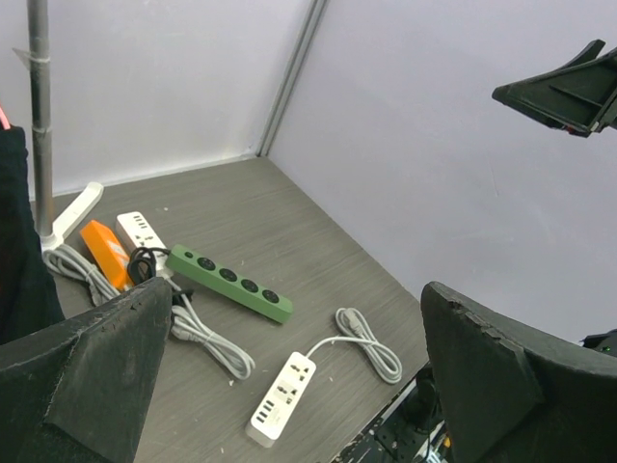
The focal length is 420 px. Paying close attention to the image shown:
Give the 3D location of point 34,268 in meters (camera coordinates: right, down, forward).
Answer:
(-0.194, 0.026, 0.289)

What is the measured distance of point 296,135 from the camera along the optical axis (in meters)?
1.14

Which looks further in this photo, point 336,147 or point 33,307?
point 336,147

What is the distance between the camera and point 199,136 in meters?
1.01

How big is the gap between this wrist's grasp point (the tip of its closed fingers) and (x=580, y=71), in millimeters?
386

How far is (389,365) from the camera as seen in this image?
815 mm

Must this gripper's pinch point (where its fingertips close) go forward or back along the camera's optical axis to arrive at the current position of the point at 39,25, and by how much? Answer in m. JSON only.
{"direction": "forward", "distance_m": 0.315}

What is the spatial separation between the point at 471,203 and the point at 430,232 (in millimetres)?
121

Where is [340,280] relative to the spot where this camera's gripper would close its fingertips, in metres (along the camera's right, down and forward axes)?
(0.078, 0.092, 0.804)

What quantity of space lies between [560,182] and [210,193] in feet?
2.42

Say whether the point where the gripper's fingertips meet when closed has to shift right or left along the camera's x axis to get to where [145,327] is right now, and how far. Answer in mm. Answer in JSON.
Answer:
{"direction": "left", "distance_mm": 43}

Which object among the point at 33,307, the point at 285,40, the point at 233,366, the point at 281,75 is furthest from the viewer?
the point at 281,75

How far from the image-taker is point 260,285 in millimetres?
848

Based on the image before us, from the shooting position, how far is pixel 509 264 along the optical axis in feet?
2.89

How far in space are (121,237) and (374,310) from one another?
543 millimetres

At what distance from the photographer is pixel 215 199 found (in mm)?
989

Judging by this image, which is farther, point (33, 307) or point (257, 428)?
point (257, 428)

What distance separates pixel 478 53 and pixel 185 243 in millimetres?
688

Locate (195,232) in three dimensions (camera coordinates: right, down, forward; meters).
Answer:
(-0.242, 0.003, 0.886)

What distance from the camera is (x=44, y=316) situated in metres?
0.31

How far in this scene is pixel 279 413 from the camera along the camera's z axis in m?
0.63

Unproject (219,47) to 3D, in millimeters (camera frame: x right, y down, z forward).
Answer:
(-189, -390, 880)

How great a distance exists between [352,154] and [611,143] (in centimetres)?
52.9

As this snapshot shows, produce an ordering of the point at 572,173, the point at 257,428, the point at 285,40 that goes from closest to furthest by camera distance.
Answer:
1. the point at 257,428
2. the point at 572,173
3. the point at 285,40

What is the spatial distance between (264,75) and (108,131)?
0.41m

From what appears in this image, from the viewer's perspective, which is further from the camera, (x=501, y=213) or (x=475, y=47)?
(x=501, y=213)

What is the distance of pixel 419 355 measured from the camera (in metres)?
0.87
